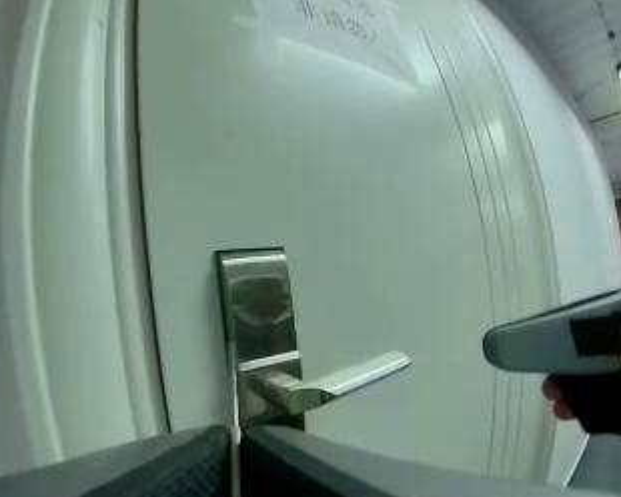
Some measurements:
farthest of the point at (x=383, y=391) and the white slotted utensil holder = not in this picture
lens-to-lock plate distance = 10.1 inches
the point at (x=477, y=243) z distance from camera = 20.6 inches
